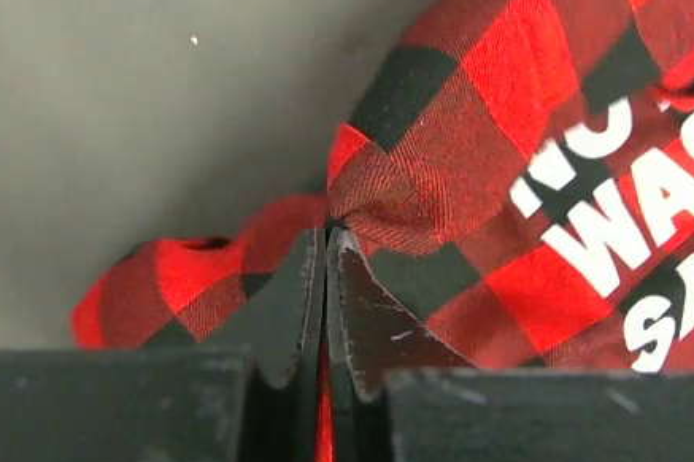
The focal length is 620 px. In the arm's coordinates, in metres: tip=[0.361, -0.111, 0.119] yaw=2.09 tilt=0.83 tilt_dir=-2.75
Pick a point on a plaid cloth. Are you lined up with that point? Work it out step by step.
Plaid cloth: pixel (574, 169)
Where the gripper would land, going straight down: (296, 206)
Gap right in the picture ≈ 0.116 m
Gap up in the picture ≈ 0.012 m
Picture right, in the arm's axes = (cos(yaw), sin(yaw)) = (cos(2.09), sin(2.09)) = (-0.496, 0.868)
Picture up, in the arm's axes = (-sin(yaw), cos(yaw)) = (-0.868, -0.496)
Move = gap right * picture right + gap up * picture up = 0.116 * (-0.496, 0.868) + 0.012 * (-0.868, -0.496) = (-0.068, 0.095) m
New position = tip + move = (0.361, -0.111) + (-0.068, 0.095) = (0.293, -0.016) m
Length of the move = sqrt((-0.068)^2 + 0.095^2) = 0.117 m
Lined up (within 0.02 m)? 0.117 >= 0.02, so no
